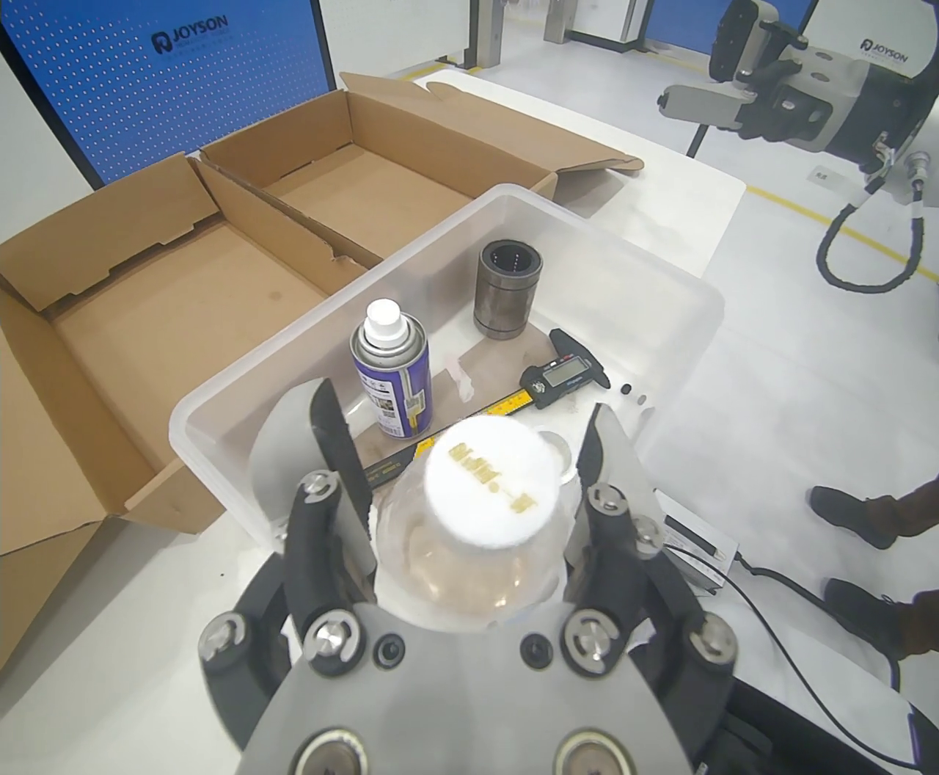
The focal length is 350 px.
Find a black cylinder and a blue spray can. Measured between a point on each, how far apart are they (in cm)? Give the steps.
Black cylinder: at (513, 281), depth ≈ 26.9 cm
Blue spray can: at (389, 346), depth ≈ 18.9 cm
Difference across the image ≈ 10.0 cm
Depth difference = 26.9 - 18.9 = 8.0 cm
Distance = √(difference across the image² + depth difference²) = √(10.0² + 8.0²) = 12.8 cm
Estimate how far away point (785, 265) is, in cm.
157.5
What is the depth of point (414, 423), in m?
0.255
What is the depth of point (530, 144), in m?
0.435
